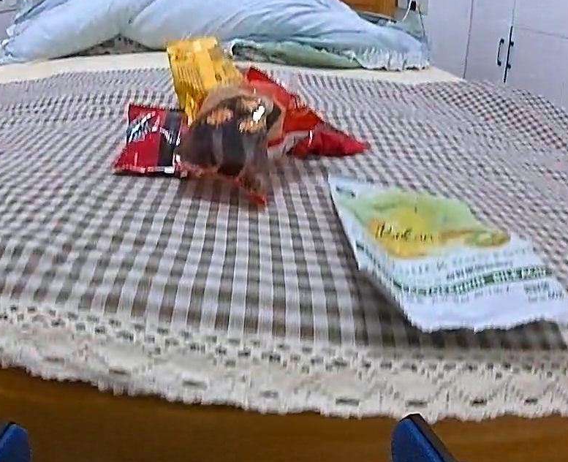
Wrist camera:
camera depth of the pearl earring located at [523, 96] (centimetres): pearl earring not visible
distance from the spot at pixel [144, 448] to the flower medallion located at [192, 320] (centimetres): no flower medallion in this image
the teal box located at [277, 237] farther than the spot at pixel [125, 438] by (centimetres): not in the image
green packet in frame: YES
